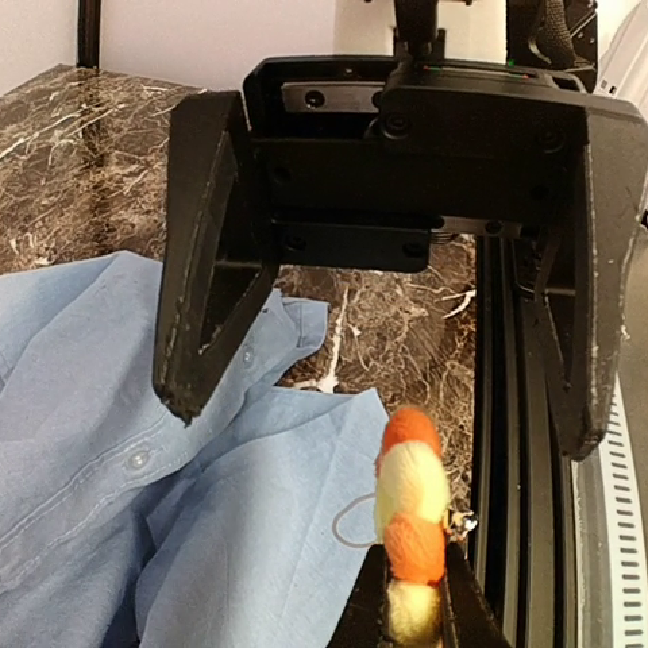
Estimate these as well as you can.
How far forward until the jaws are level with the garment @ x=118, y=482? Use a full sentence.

Only counting the approach direction, the garment @ x=118, y=482 is forward of the fingertip plane by 2.0 in.

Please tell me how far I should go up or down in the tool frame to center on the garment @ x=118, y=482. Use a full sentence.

In gripper coordinates, the vertical correction needed to align with the garment @ x=118, y=482 is 1.3 in down.

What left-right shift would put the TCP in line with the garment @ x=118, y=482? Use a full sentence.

Measured sideways from the fingers, the position of the garment @ x=118, y=482 is 4.4 in left.

